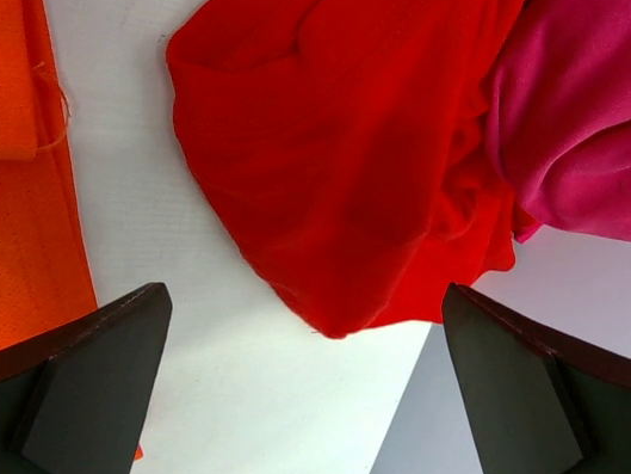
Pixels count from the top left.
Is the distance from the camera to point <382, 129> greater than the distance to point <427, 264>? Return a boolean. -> False
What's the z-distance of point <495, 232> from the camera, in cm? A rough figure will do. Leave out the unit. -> 31
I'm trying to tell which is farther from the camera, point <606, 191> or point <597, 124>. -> point <606, 191>
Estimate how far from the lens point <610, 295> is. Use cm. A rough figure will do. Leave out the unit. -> 32
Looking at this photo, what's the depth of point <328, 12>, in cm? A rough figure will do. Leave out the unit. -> 13
